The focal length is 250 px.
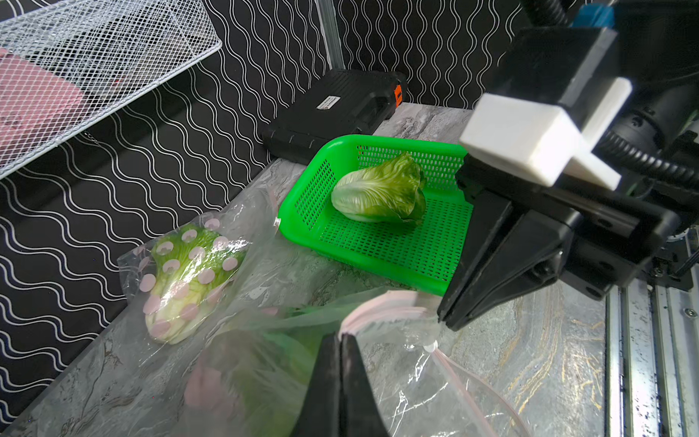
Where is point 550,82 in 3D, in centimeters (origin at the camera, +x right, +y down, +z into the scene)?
(7.6, -4.8, 9.6)

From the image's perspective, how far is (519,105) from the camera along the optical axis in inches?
4.00

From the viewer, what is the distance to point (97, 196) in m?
0.443

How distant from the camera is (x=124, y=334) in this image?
1.531ft

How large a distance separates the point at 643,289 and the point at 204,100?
82.5 cm

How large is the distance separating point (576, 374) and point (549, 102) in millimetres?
376

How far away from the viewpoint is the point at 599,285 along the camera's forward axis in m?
0.152

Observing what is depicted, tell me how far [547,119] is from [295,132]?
0.612 meters

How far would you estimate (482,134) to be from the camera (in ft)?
0.358

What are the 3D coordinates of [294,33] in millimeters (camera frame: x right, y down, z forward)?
(-156, -490, 694)

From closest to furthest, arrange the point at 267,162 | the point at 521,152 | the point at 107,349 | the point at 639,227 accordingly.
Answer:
the point at 521,152
the point at 639,227
the point at 107,349
the point at 267,162

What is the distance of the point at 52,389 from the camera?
0.431 metres

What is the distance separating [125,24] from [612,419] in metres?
0.729

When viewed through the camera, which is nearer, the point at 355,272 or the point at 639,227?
the point at 639,227

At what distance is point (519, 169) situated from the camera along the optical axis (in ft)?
0.333

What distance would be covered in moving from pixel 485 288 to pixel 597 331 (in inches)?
12.95

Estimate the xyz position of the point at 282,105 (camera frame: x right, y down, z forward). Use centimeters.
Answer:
(-19.8, -31.4, 73.0)

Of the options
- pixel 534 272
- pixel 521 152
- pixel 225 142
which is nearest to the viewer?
pixel 521 152

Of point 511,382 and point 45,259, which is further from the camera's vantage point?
point 45,259

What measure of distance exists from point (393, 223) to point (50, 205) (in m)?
0.578

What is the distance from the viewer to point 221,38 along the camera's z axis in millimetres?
538

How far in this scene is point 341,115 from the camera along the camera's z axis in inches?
25.53

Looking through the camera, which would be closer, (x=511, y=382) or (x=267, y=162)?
(x=511, y=382)
